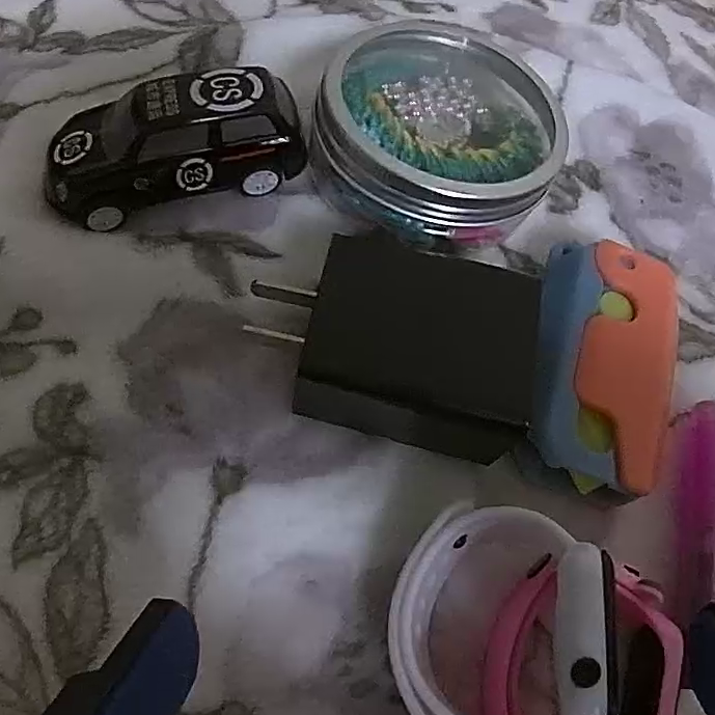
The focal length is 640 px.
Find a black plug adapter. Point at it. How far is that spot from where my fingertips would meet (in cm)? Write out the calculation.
Where the fingertips would meet: at (436, 596), depth ≈ 13.1 cm
Black plug adapter: at (419, 348), depth ≈ 13.4 cm
Ahead = object depth - fingertip depth = 13.4 - 13.1 = 0.3 cm
Right of the fingertips ≈ -0.3 cm
Down from the fingertips ≈ -5.2 cm
Straight-line distance = √(ahead² + right² + down²) = √(0.3² + (-0.3)² + (-5.2)²) = 5.2 cm
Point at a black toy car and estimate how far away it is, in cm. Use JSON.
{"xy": [177, 136], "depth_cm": 13.6}
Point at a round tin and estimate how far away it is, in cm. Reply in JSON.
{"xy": [437, 132], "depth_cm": 15.2}
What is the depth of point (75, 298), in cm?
13.8
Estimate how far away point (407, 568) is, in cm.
13.3
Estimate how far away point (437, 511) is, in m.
0.15
